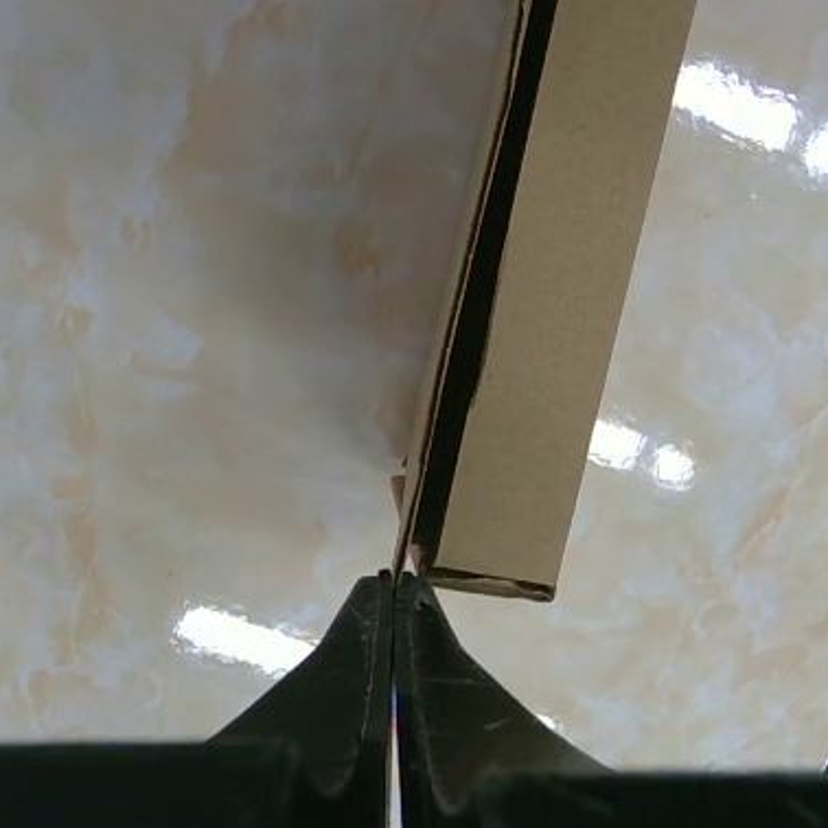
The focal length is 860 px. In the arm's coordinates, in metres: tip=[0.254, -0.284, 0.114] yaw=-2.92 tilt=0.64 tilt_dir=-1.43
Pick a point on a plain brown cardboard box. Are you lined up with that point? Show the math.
Plain brown cardboard box: at (594, 29)
Going straight down, the gripper lands at: (379, 475)
Gap right in the picture ≈ 0.033 m
Gap up in the picture ≈ 0.093 m
Picture right, in the arm's axes = (cos(yaw), sin(yaw)) = (cos(-2.92), sin(-2.92)) = (-0.976, -0.220)
Picture up, in the arm's axes = (-sin(yaw), cos(yaw)) = (0.220, -0.976)
Move = gap right × picture right + gap up × picture up = 0.033 × (-0.976, -0.220) + 0.093 × (0.220, -0.976) = (-0.012, -0.098) m
Goal = tip + move = (0.254, -0.284) + (-0.012, -0.098) = (0.242, -0.382) m
Length of the move = √((-0.012)² + (-0.098)²) = 0.099 m
Lined up (within 0.02 m)? 0.099 ≥ 0.02, so no
